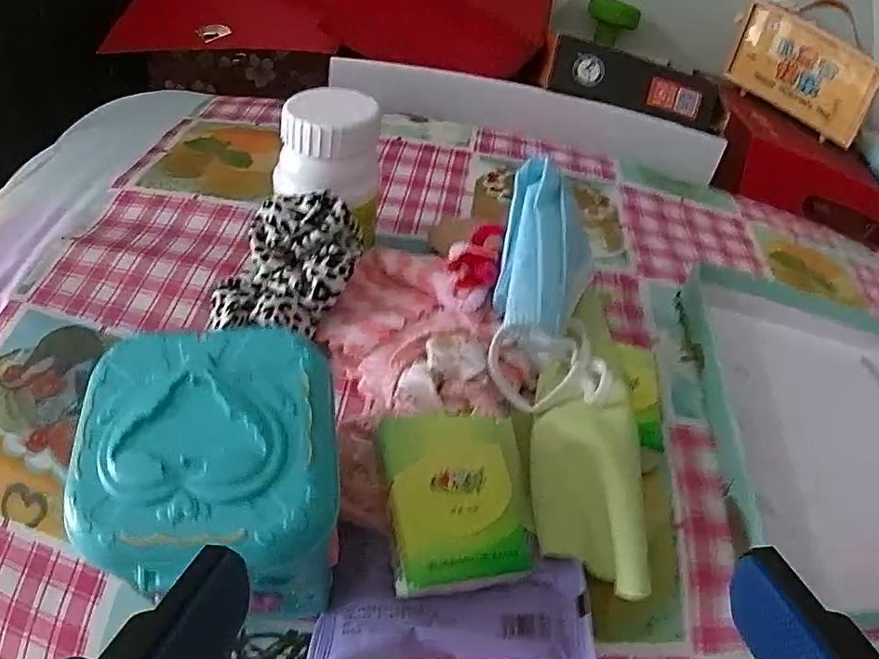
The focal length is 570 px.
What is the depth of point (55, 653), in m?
0.16
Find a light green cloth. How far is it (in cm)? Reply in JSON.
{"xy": [587, 466], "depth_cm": 23.3}
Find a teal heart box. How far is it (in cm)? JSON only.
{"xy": [201, 452], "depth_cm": 13.9}
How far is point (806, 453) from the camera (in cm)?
29.4
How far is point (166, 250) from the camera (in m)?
0.30
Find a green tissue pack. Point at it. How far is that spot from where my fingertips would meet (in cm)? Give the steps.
Where the fingertips would meet: pixel (485, 537), depth ≈ 13.1 cm
Green tissue pack: pixel (457, 503), depth ≈ 19.7 cm
Forward = object depth − fingertip depth = 19.7 − 13.1 = 6.6 cm
Right of the fingertips ≈ -1.0 cm
Down from the fingertips ≈ 0.5 cm
Total distance = √(forward² + right² + down²) = √(6.6² + (-1.0)² + 0.5²) = 6.7 cm
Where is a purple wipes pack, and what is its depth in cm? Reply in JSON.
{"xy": [461, 619], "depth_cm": 19.0}
